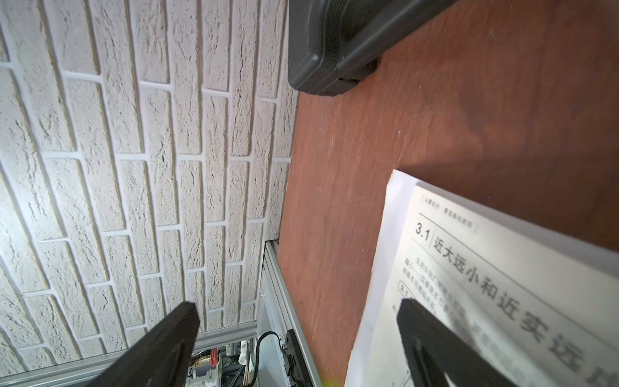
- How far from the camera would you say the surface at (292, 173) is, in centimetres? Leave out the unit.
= 39.7
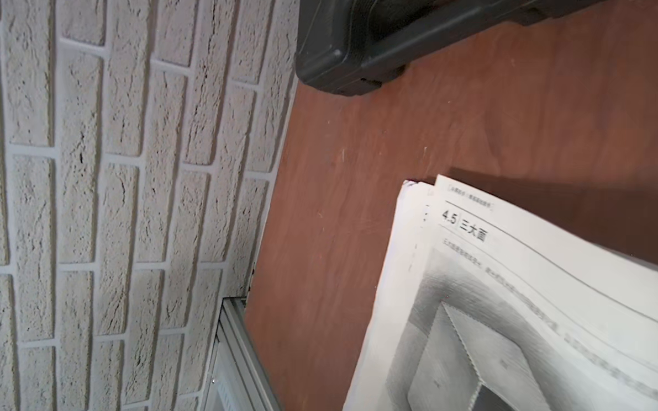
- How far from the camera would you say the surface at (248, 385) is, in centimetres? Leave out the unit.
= 51.0
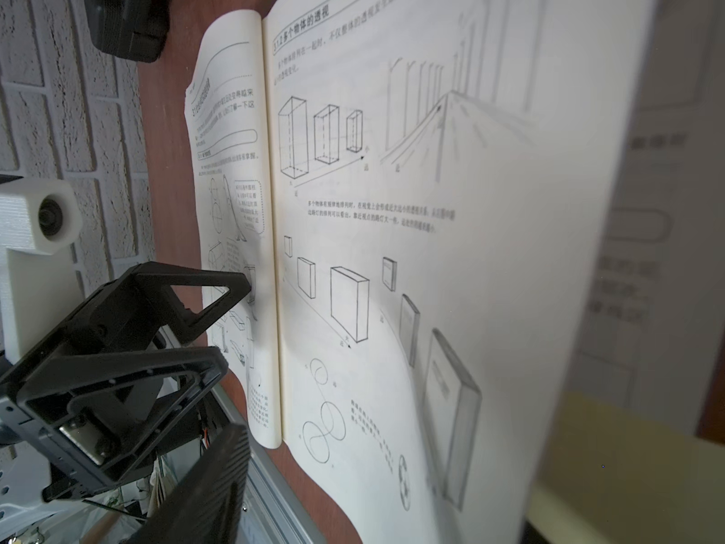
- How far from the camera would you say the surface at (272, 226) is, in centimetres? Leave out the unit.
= 19.0
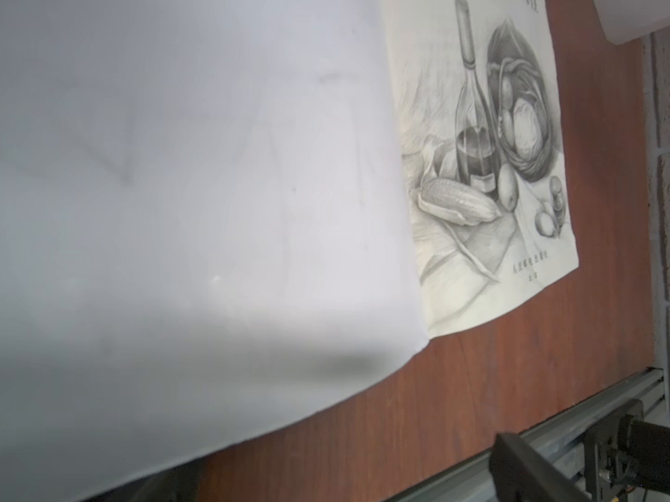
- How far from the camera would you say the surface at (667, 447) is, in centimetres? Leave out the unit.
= 28.3
